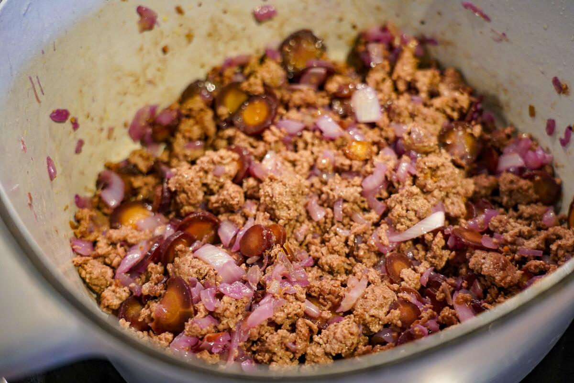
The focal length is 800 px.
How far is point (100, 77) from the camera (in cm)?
37.2
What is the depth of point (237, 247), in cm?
35.0
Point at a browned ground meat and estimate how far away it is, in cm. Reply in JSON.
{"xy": [316, 214], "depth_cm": 36.3}
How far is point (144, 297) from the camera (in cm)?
34.3
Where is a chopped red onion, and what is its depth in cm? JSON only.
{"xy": [419, 228], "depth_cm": 34.9}
